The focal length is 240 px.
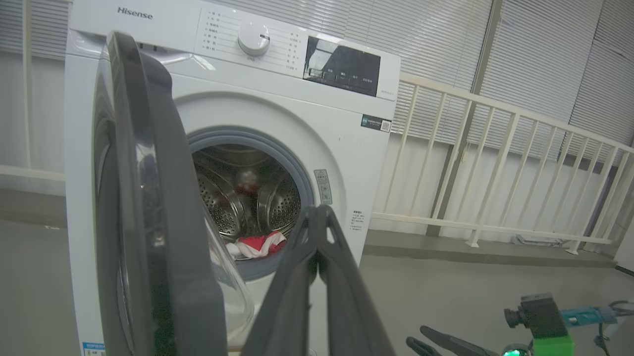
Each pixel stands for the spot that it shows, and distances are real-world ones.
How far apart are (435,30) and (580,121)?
129.5cm

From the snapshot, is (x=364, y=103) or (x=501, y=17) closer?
(x=364, y=103)

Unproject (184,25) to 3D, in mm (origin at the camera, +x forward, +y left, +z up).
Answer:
(382, 220, 274)

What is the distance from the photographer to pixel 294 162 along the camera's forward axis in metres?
0.49

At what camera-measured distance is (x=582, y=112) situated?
5.173 ft

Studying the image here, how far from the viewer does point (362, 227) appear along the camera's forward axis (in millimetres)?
529

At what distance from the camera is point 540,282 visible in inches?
53.65

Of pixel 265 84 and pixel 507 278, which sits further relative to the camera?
pixel 507 278

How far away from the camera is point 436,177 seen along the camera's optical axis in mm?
1619

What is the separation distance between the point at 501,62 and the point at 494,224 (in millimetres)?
1086

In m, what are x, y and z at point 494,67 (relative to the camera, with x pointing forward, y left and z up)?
(1.430, -1.083, 0.765)

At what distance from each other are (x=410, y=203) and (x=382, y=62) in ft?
4.32

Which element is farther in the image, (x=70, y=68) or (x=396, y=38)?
(x=396, y=38)

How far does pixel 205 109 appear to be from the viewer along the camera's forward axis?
1.398 feet

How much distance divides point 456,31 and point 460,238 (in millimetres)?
1364

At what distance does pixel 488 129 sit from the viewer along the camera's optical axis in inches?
58.22

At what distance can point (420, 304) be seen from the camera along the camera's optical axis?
1.06 meters

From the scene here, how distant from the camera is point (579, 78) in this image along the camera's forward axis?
1.52 metres

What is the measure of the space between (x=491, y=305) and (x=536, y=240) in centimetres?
104.8

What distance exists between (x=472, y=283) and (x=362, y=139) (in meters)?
1.25

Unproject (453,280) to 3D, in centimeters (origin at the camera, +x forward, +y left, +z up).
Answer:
(129.6, -73.9, -48.3)

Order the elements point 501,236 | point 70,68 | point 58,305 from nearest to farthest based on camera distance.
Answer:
point 70,68, point 58,305, point 501,236

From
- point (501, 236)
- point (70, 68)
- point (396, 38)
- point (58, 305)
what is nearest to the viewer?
point (70, 68)
